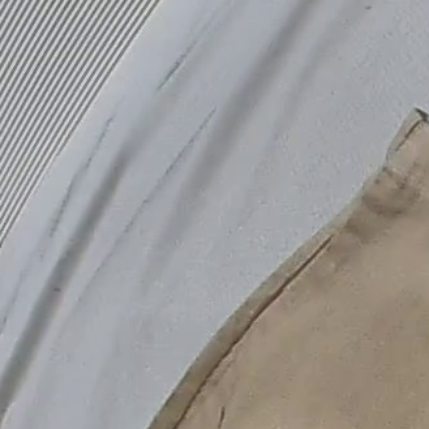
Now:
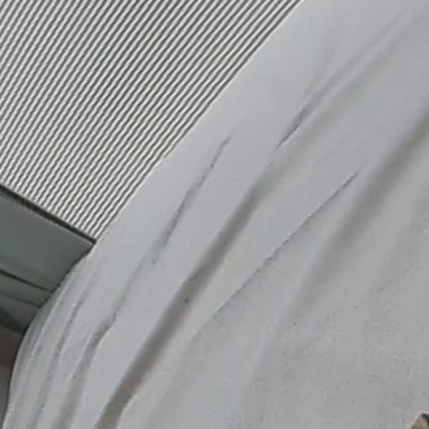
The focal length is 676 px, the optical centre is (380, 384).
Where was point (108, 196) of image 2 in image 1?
[18, 199]
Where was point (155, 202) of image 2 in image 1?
[49, 192]
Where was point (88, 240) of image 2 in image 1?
out of view
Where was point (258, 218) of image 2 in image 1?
[128, 184]
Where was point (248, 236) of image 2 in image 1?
[116, 205]
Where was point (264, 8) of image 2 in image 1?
out of view
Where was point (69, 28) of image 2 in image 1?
out of view
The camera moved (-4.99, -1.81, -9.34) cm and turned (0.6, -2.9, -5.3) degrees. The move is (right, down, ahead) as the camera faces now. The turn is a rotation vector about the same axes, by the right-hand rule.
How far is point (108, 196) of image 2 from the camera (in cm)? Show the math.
In image 1: (18, 199)
Lens distortion: too large to triangulate
Depth by eye ≈ 134.0 cm
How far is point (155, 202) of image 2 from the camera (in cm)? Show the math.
In image 1: (49, 192)
Lens distortion: too large to triangulate
Depth by eye ≈ 103.5 cm
